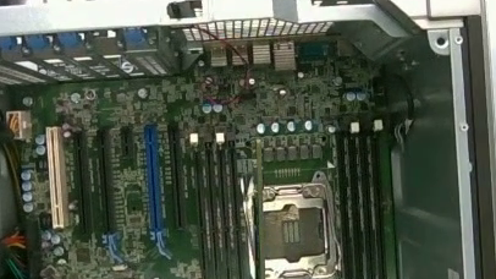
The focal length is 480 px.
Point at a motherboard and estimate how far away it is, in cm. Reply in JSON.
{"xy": [180, 191], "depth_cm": 42.1}
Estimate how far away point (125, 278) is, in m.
0.421
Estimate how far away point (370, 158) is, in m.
0.423
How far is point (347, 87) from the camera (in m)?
0.426
